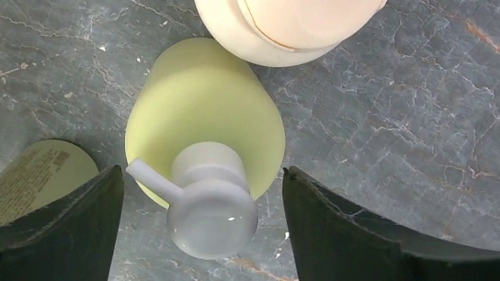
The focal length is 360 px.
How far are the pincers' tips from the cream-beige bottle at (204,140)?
0.6 inches
